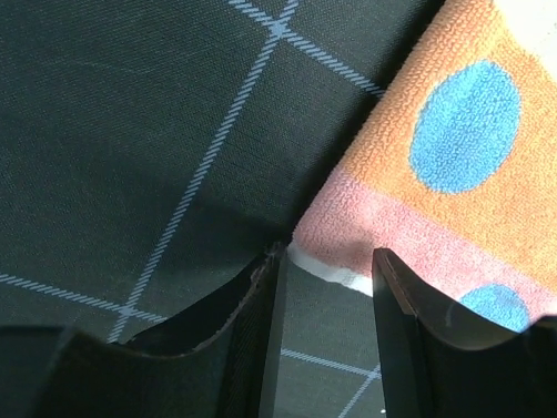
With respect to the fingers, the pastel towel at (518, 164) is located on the right.
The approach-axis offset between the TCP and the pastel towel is 1.1 in.
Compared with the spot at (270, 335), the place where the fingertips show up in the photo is higher.
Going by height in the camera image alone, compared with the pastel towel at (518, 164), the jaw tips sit lower.
